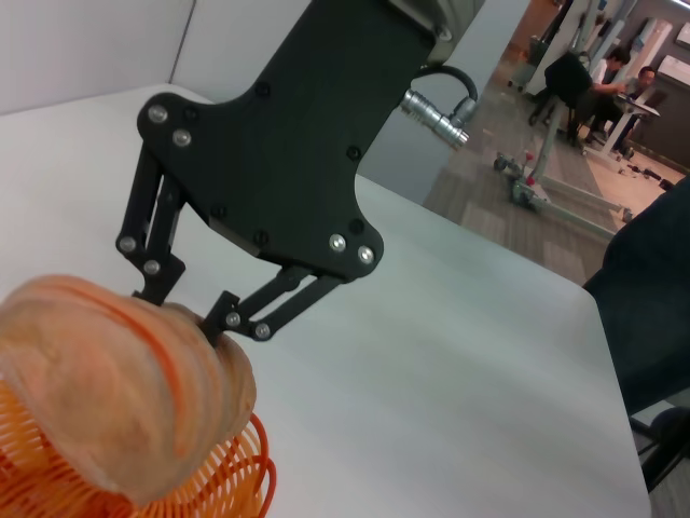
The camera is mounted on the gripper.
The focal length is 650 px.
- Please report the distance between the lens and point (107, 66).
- Roughly 65.5 centimeters from the viewpoint.
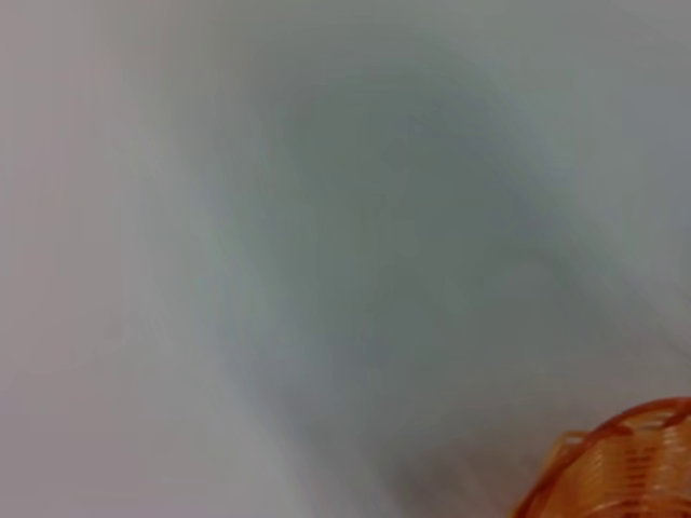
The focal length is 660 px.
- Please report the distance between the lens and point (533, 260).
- Roughly 25.4 centimeters from the viewpoint.
